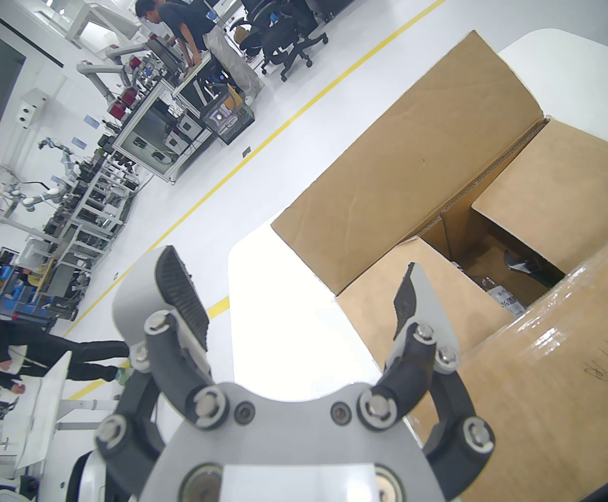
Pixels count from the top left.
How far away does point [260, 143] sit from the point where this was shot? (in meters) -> Somewhere near 2.317 meters.
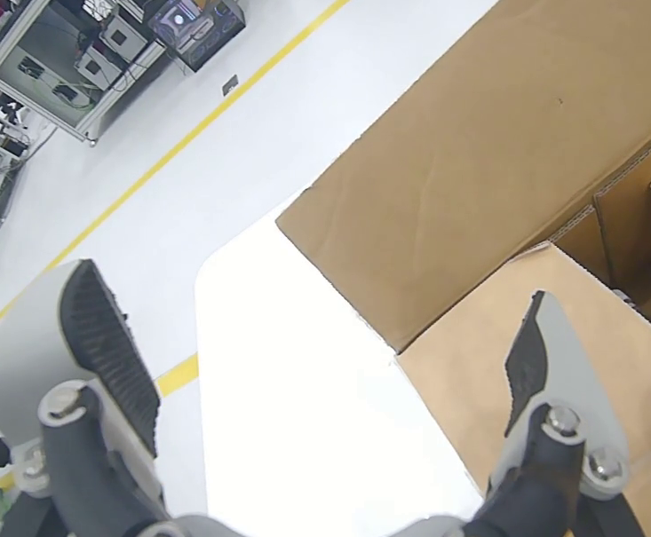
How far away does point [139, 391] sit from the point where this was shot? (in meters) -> Somewhere near 0.105 meters.
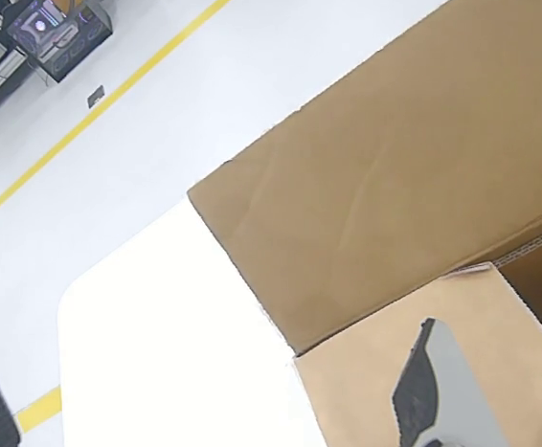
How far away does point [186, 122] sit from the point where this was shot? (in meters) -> Somewhere near 1.927 meters.
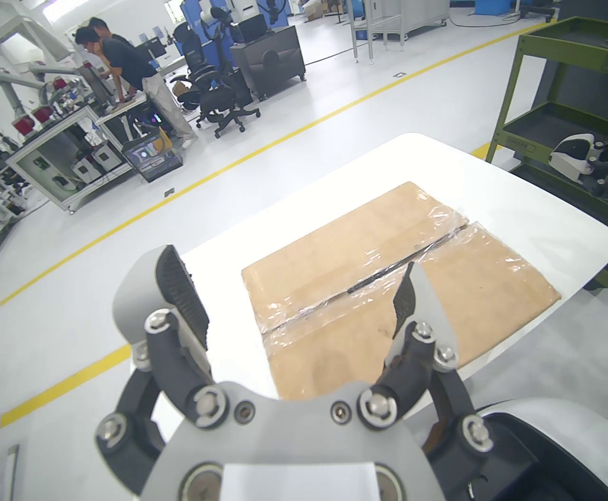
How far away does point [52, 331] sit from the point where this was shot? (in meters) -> Somewhere near 1.586 meters.
